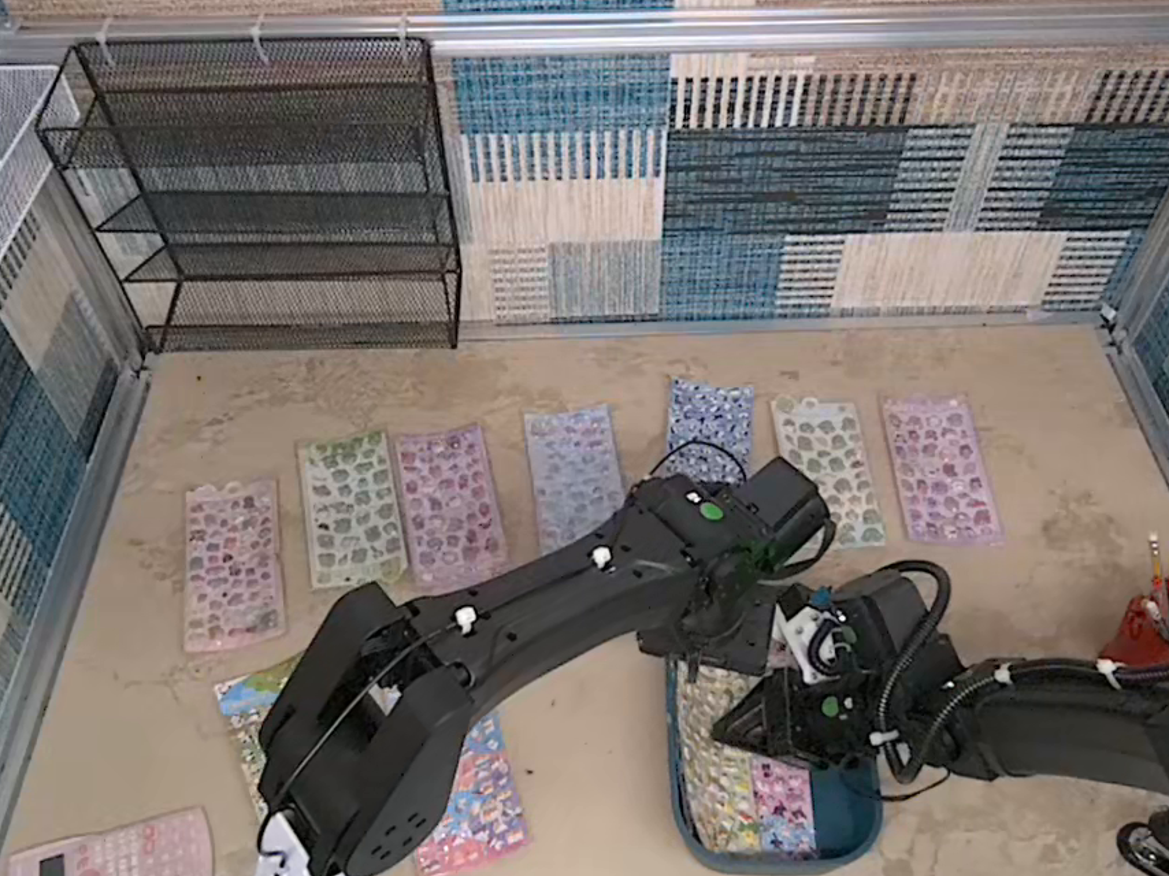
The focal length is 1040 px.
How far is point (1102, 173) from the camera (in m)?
1.118
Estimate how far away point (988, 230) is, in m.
1.182
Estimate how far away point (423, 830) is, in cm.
53.5
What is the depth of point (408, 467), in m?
1.096
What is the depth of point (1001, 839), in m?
0.861
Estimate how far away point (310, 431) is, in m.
1.152
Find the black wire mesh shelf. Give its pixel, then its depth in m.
(241, 190), 1.120 m
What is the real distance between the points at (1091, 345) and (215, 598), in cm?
101.0
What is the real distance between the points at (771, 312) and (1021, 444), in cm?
32.6
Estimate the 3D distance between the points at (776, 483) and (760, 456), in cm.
39.9
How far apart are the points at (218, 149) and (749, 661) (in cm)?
74.8
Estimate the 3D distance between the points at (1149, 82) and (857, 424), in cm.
44.2
